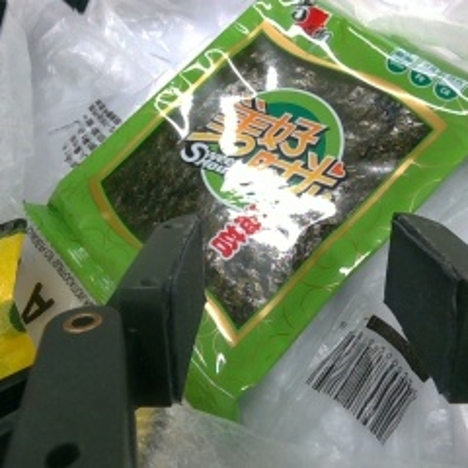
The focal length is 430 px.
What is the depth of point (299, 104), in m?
0.15
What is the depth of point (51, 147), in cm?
19.1
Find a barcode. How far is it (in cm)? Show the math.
Position in the image: (363, 375)
Endpoints: (331, 351), (404, 409)
Size in pixels = sqrt((404 - 331)^2 + (409 - 351)^2) = 93 px
True size: about 2.6 cm
Depth = focal length * true size / size in pixels = 430 * 2.6 / 93 = 12.0 cm
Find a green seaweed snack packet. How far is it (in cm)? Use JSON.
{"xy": [305, 131], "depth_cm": 14.7}
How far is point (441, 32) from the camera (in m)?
0.17
